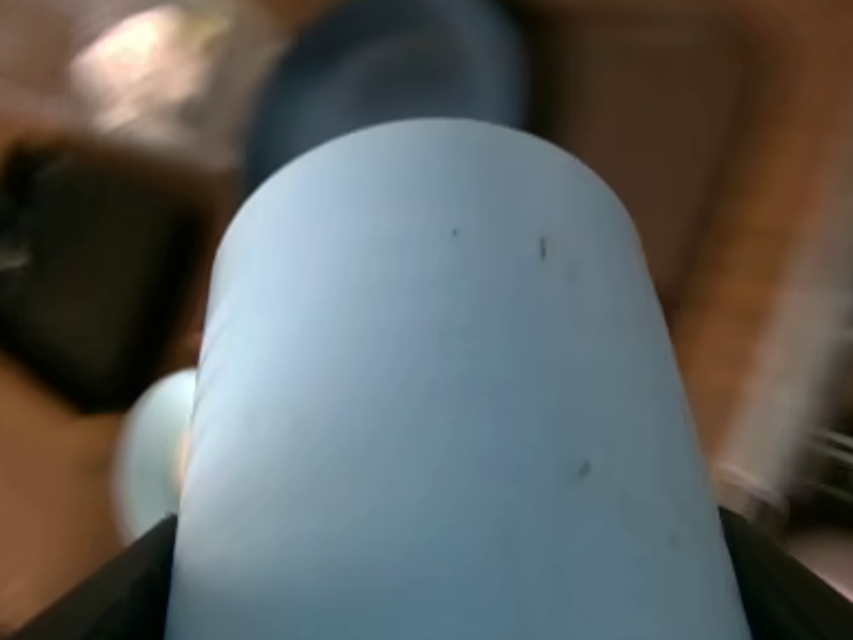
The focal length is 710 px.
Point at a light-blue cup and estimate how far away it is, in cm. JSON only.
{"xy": [450, 551], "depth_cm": 6.6}
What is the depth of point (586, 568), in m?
0.067
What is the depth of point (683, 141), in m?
0.372
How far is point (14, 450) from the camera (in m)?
0.607
